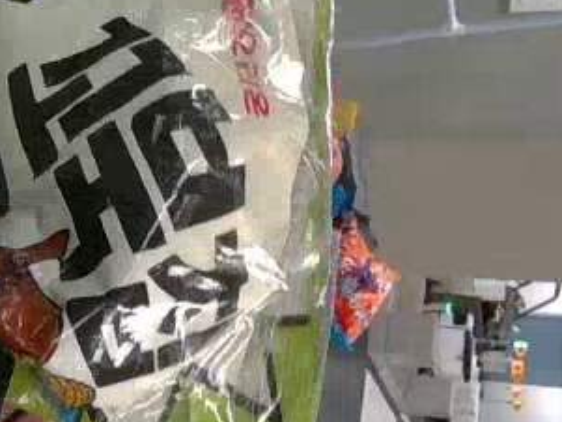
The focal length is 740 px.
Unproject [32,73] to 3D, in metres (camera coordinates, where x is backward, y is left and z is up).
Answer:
(-0.174, 0.058, 0.032)

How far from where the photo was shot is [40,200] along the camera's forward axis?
170mm

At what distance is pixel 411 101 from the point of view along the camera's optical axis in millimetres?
1571

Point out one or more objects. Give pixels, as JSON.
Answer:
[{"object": "bag", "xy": [154, 167]}]

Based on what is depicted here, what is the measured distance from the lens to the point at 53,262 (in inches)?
6.62

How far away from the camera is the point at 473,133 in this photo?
4.968 feet

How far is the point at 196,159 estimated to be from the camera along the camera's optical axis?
17.8 cm

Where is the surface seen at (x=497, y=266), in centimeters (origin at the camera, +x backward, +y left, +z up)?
(-196.8, -57.4, -14.9)

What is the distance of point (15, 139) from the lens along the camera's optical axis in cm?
17.1

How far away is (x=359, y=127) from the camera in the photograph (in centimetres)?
160.8

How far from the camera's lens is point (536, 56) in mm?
1499
